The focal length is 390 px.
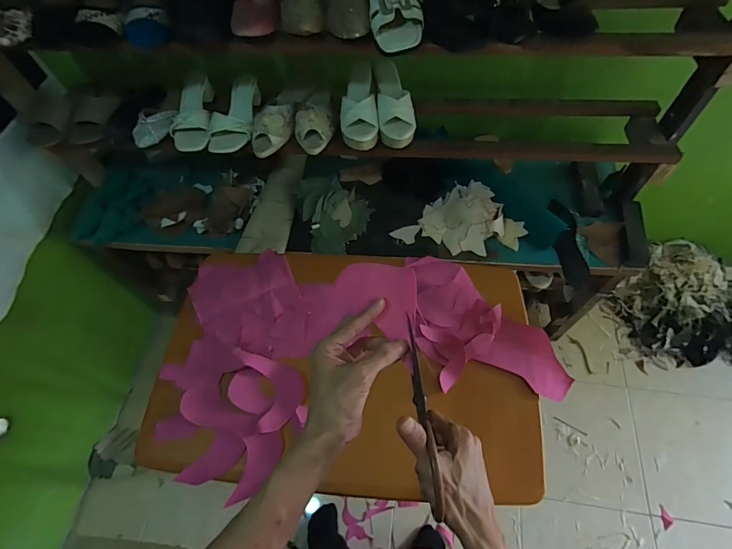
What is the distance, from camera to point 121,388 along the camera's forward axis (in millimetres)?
1419

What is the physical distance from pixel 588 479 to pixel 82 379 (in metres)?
1.70

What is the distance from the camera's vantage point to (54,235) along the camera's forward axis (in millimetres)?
1089

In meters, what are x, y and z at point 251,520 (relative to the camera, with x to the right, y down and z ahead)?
(-0.102, 0.220, 0.345)

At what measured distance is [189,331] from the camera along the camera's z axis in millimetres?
813

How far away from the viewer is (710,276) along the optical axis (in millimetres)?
1529

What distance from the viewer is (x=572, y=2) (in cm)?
69.4

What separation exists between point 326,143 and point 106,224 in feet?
2.22

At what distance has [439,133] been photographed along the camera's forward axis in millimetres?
1234

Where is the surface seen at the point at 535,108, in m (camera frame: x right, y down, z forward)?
(0.431, -0.423, 0.984)

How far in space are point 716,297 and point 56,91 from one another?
93.21 inches

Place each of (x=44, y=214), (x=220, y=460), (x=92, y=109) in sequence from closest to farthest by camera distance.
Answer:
1. (x=220, y=460)
2. (x=92, y=109)
3. (x=44, y=214)

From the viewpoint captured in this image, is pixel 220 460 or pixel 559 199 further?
pixel 559 199

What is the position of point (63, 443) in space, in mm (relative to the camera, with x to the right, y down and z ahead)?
(-969, 540, 1238)

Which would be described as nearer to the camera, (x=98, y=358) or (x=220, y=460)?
(x=220, y=460)

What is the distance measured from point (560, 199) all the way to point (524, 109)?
0.29 meters

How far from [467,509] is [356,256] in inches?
27.81

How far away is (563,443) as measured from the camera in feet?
4.37

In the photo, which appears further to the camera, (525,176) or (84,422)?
(84,422)

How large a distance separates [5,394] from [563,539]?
5.442 ft

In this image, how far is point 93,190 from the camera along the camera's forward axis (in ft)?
3.81

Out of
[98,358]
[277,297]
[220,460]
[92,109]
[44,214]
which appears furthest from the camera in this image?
[98,358]

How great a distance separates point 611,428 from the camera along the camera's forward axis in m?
1.33
